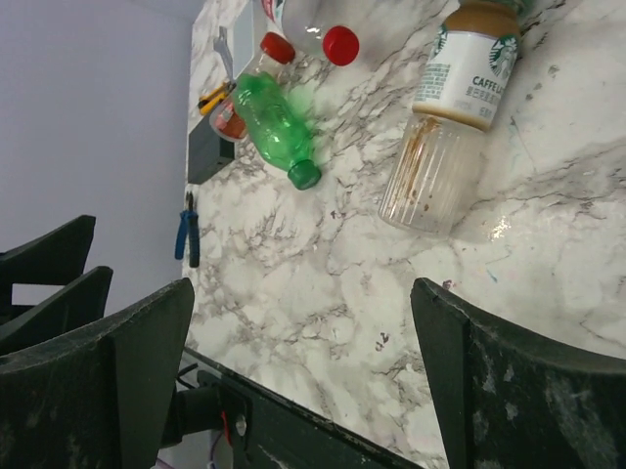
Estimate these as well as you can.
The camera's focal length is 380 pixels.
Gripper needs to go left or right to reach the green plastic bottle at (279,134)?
Left.
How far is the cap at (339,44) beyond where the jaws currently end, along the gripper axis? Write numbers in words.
Two hundred seventy millimetres.
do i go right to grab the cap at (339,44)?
Yes.
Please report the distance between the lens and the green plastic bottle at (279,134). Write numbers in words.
Four hundred ten millimetres.
